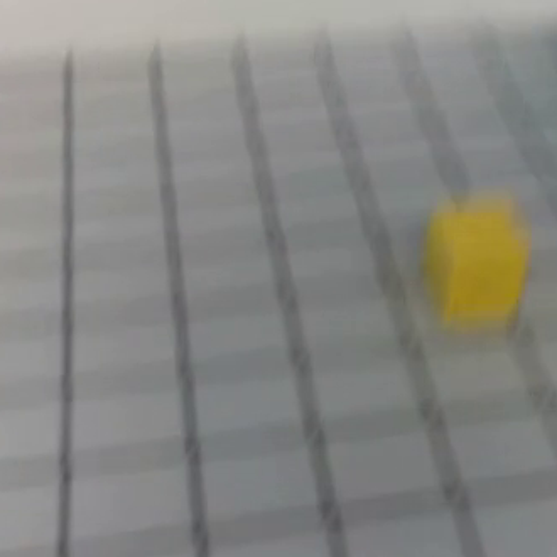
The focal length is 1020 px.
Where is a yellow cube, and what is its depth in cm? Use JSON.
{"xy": [475, 247], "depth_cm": 45.7}
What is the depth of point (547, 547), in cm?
39.4
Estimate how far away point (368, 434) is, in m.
0.43
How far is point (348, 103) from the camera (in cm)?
61.3
